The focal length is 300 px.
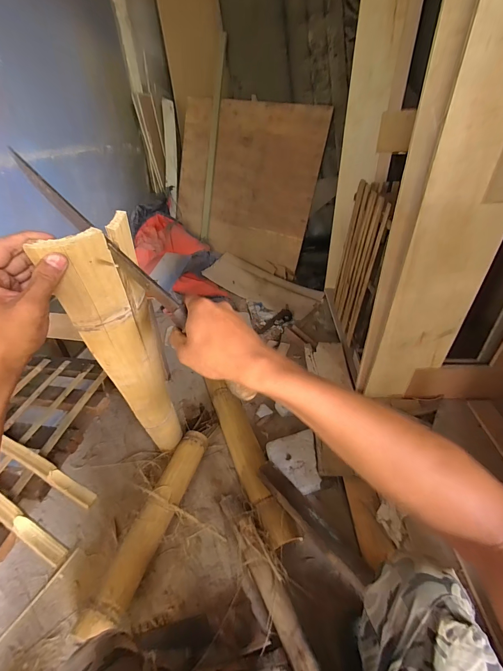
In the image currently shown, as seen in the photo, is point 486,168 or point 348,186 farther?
point 348,186

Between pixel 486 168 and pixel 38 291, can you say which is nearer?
pixel 38 291

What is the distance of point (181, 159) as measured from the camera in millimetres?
2361

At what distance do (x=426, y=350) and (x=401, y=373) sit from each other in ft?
0.45

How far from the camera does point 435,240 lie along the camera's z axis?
2.722 ft

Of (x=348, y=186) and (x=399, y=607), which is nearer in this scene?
(x=399, y=607)

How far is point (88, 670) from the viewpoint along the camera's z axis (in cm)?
36.9

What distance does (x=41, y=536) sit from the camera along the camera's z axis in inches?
25.13

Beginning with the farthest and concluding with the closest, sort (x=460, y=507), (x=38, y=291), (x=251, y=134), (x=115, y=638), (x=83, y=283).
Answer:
(x=251, y=134), (x=115, y=638), (x=83, y=283), (x=38, y=291), (x=460, y=507)

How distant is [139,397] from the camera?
0.64 m

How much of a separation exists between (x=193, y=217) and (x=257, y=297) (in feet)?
2.94

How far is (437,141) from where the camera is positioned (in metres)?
0.72

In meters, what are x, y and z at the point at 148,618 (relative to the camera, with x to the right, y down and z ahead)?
(-0.270, 0.741, 0.784)

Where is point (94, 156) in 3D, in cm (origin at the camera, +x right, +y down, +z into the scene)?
(-104.9, -119.2, 199.3)

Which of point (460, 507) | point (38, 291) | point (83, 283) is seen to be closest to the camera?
point (460, 507)

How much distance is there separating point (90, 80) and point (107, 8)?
45.4 centimetres

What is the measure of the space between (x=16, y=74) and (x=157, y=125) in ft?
2.94

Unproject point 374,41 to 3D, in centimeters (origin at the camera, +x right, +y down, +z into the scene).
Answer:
(52.1, -124.8, 126.8)

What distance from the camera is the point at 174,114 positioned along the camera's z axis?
2.29 meters

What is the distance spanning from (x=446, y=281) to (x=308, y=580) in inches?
37.86

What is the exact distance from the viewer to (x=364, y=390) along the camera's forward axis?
1.25 m

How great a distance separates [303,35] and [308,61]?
5.05 inches

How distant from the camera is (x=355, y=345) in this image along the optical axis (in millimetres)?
1420
